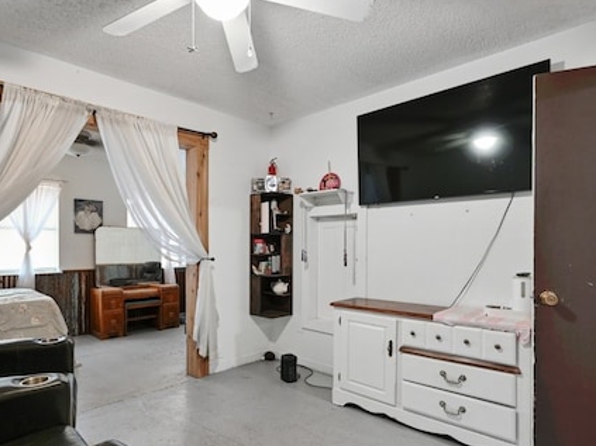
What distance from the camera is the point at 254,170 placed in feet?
13.2

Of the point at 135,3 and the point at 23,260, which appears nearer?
the point at 135,3

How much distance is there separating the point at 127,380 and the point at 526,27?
4012 millimetres

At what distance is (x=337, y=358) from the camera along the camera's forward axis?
2.90 m

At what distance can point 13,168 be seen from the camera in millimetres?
2273

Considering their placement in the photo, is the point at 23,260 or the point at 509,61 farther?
the point at 23,260

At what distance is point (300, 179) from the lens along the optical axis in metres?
3.91

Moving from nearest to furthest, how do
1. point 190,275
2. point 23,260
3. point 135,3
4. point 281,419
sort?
point 135,3, point 281,419, point 190,275, point 23,260

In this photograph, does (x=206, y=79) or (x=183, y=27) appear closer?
(x=183, y=27)

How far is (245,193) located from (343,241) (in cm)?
114

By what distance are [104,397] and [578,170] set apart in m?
3.48

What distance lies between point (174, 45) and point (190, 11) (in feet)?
1.32

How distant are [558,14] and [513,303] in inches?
68.9

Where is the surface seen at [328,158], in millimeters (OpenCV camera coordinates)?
(278, -619, 3690)

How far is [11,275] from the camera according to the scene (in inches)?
185

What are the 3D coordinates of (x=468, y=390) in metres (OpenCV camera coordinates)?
(1.00, 1.01, 2.29)

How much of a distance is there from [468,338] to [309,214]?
6.30 ft

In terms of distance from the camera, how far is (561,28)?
251 cm

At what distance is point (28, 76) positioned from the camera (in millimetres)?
2489

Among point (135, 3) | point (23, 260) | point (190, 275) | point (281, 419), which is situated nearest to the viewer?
point (135, 3)

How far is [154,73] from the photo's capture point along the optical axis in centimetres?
289

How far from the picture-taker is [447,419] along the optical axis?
2.34 metres

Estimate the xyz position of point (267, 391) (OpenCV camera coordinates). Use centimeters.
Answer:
(-27, 141, 304)
